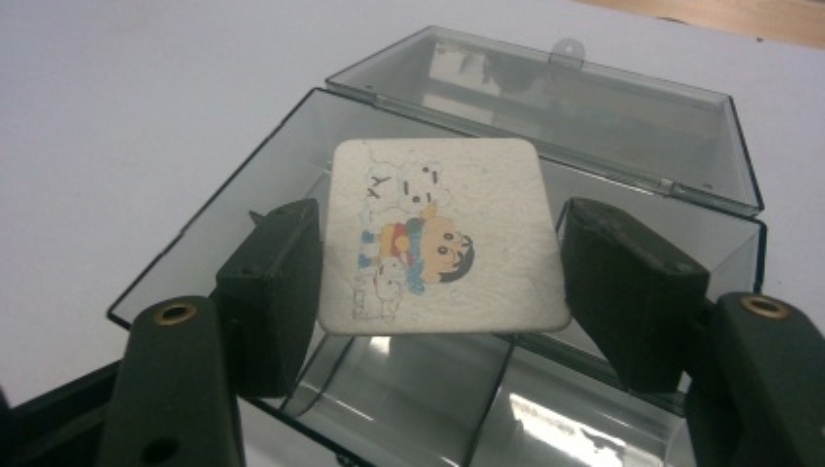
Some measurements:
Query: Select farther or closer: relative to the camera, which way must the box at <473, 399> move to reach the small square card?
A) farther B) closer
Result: B)
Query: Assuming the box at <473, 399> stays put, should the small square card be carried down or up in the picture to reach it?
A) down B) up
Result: A)
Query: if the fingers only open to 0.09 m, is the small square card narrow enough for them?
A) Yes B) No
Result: A)
